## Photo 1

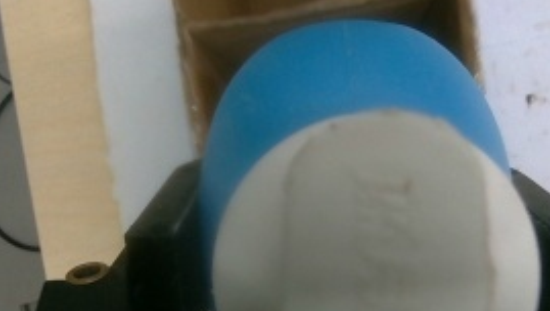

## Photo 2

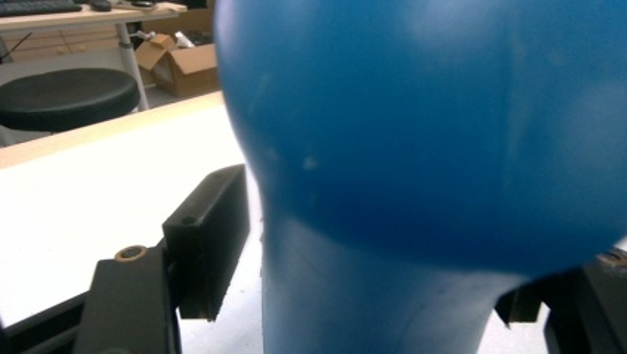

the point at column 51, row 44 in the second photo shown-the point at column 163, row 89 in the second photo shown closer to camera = The point at column 51, row 44 in the second photo shown.
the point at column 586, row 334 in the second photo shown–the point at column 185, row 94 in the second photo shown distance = 89 in.
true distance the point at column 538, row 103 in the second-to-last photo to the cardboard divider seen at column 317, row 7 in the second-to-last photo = 8 in.
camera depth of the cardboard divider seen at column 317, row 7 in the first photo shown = 6 in.
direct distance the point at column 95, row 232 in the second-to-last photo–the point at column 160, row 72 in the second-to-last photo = 5 in.
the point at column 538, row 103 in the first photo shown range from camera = 11 in.
